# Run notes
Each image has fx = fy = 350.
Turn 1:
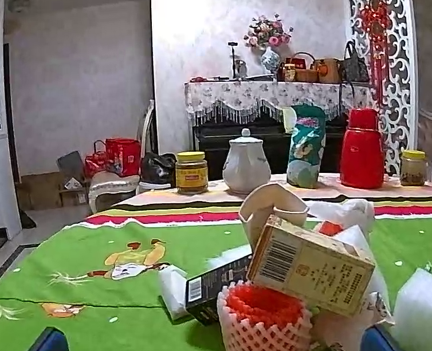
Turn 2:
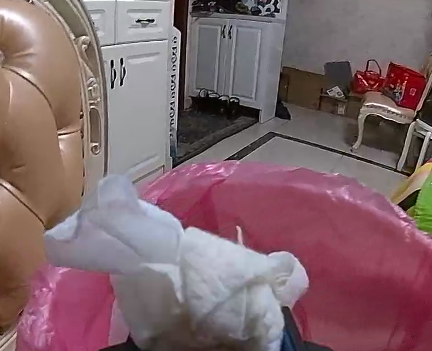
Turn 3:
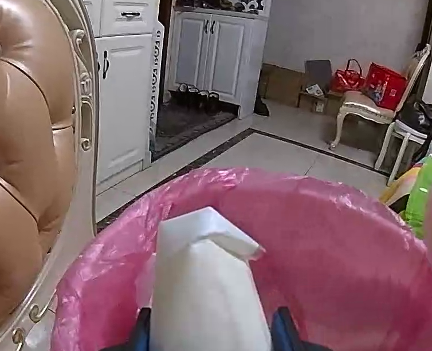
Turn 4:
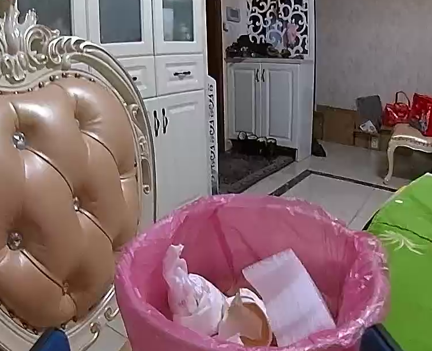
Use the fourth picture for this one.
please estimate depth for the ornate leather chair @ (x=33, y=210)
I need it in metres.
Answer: The camera is separated from the ornate leather chair @ (x=33, y=210) by 0.41 metres.
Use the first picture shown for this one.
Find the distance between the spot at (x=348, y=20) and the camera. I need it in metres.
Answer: Judging by eye, the spot at (x=348, y=20) is 2.97 metres from the camera.
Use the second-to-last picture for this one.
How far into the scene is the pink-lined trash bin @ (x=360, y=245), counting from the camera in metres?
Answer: The distance between the camera and the pink-lined trash bin @ (x=360, y=245) comes out to 0.24 metres.
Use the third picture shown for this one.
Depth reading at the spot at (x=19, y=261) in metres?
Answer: Judging by eye, the spot at (x=19, y=261) is 0.34 metres from the camera.
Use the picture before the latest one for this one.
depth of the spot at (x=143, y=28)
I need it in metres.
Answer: The spot at (x=143, y=28) lies at roughly 1.65 metres from the camera.
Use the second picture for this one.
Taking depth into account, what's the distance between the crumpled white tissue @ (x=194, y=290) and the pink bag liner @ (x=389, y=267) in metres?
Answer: The vector from the crumpled white tissue @ (x=194, y=290) to the pink bag liner @ (x=389, y=267) has a length of 0.18 metres.
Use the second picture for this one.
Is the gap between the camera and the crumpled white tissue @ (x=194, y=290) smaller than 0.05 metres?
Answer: No.
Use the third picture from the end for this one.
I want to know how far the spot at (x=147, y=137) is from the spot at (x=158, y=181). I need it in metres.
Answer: The straight-line distance between the spot at (x=147, y=137) and the spot at (x=158, y=181) is 1.66 metres.
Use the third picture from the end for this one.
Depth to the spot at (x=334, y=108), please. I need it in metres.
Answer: Looking through the camera, the spot at (x=334, y=108) is about 3.80 metres away.
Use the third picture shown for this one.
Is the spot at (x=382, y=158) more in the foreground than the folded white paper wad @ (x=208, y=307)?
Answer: No.
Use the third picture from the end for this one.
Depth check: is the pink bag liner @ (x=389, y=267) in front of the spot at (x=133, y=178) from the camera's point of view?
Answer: Yes.
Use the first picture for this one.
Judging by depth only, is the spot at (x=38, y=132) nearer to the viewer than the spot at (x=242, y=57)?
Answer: No.
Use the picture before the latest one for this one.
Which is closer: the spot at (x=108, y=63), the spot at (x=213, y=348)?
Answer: Of the spot at (x=108, y=63) and the spot at (x=213, y=348), the lower depth value goes to the spot at (x=213, y=348).
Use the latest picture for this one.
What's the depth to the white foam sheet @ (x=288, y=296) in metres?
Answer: The white foam sheet @ (x=288, y=296) appears at a camera distance of 0.31 metres.
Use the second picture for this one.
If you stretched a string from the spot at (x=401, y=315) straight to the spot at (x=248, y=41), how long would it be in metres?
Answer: Straight-line distance, the spot at (x=401, y=315) to the spot at (x=248, y=41): 3.10 metres.
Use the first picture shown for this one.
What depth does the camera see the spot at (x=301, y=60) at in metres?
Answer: The estimated depth of the spot at (x=301, y=60) from the camera is 2.94 metres.
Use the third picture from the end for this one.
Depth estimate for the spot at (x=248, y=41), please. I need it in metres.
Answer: The spot at (x=248, y=41) appears at a camera distance of 3.00 metres.
